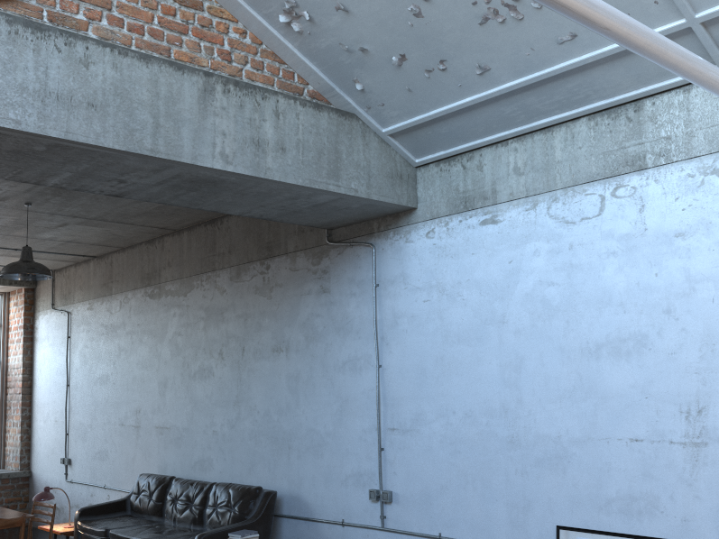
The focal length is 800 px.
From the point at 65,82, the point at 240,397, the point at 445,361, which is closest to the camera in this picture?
the point at 65,82

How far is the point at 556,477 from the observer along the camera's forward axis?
18.1 ft

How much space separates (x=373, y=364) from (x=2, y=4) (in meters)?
3.95

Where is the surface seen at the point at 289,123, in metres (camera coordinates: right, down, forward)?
(-0.51, -1.06, 5.83)

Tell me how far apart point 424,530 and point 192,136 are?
3.53 meters

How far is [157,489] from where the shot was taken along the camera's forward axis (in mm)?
8658

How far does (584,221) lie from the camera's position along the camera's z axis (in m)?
5.52

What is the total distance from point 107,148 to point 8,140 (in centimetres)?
56

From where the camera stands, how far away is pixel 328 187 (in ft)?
19.7

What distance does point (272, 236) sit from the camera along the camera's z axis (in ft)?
26.6

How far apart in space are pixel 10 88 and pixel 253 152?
1659mm

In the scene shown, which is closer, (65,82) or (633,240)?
(65,82)

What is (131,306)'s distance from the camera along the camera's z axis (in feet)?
33.6

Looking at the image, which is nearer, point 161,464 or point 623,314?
point 623,314

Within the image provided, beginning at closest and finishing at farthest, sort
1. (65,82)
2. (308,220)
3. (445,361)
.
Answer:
(65,82) → (445,361) → (308,220)

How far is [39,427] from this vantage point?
1213 cm

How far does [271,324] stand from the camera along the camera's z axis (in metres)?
8.02

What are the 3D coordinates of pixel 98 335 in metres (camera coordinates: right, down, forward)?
(-3.58, 0.91, 10.87)

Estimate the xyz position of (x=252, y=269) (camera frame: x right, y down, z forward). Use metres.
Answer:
(-1.12, 0.01, 8.34)

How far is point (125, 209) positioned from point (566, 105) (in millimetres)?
4838

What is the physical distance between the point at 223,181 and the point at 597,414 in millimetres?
3013

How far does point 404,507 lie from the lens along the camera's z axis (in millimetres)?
6497
